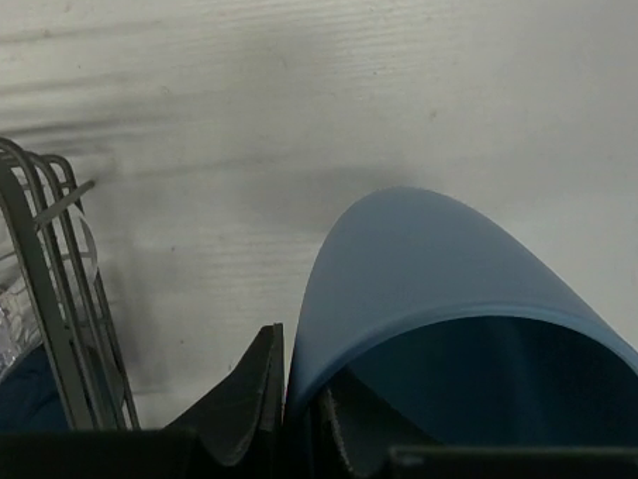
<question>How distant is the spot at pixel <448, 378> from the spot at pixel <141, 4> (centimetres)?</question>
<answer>17.5</answer>
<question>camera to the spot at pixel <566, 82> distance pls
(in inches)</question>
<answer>9.2</answer>
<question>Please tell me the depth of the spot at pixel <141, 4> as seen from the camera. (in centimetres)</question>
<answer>21.0</answer>
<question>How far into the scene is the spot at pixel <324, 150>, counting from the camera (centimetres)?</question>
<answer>23.5</answer>
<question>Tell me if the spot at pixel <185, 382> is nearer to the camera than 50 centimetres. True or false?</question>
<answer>True</answer>
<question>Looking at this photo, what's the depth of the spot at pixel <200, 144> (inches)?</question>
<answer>9.1</answer>
